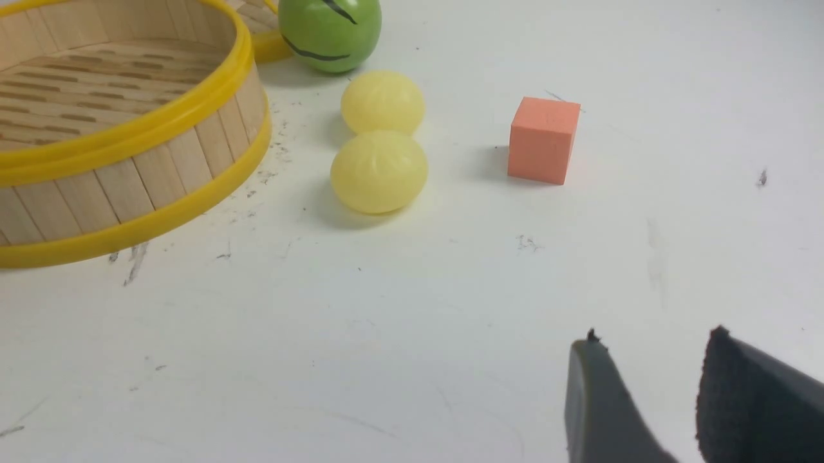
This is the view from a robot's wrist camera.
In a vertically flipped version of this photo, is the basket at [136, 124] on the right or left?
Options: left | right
left
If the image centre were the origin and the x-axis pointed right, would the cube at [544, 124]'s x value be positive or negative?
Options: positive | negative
positive
